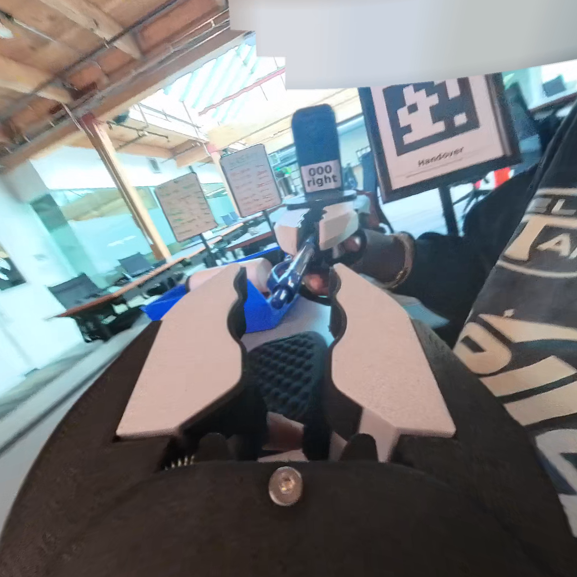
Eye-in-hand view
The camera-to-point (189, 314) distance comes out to 0.3 feet.
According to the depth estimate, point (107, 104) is 13.5 feet from the camera.
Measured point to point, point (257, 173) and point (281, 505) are 5.4 feet apart.
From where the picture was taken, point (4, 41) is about 10.1 feet away.
